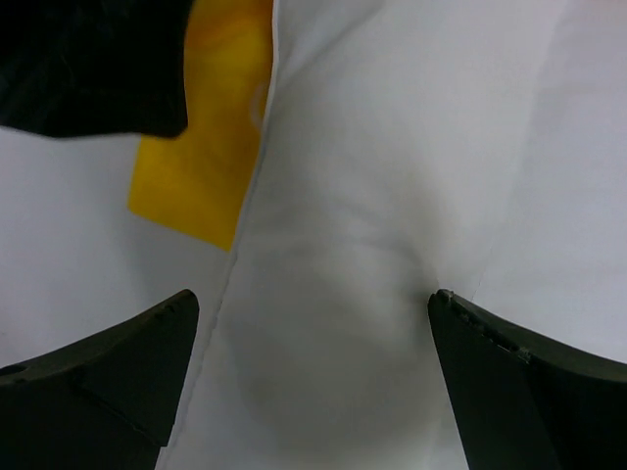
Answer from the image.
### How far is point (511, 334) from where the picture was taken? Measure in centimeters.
Depth: 9.5 centimeters.

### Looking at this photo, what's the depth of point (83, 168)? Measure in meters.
Approximately 0.230 meters.

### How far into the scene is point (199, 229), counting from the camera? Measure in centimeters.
Looks like 22.8 centimeters.

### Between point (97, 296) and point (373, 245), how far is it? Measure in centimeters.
They're about 17.6 centimeters apart.

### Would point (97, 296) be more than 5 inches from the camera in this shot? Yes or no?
Yes.

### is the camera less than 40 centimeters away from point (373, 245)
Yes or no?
Yes.

